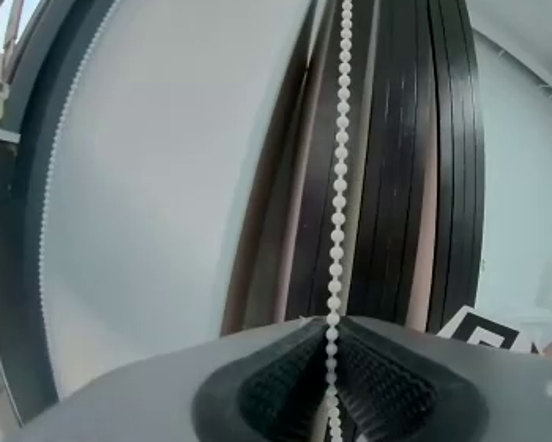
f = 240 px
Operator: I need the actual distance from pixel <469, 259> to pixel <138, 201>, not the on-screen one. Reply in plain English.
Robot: The 3D distance between pixel <469, 259> and pixel <138, 201> comes to 58.0 centimeters.
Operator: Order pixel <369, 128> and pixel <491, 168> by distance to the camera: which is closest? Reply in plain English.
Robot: Out of pixel <369, 128> and pixel <491, 168>, closest to the camera is pixel <369, 128>.
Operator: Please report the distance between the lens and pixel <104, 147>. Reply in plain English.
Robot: In this image, the depth of pixel <104, 147> is roughly 25.8 centimeters.
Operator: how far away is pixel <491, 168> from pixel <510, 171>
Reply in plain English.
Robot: The real-world distance between pixel <510, 171> and pixel <491, 168> is approximately 21.0 centimeters.
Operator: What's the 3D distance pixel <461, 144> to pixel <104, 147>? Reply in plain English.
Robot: The distance of pixel <461, 144> from pixel <104, 147> is about 59.3 centimeters.
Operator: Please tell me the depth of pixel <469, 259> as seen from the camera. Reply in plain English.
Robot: The depth of pixel <469, 259> is 39.4 centimeters.
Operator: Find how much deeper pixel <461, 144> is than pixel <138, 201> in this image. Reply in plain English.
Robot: Compared with pixel <138, 201>, pixel <461, 144> is farther from the lens by 11.4 centimeters.
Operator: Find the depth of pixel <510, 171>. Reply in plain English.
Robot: The distance from the camera to pixel <510, 171> is 116.7 centimeters.
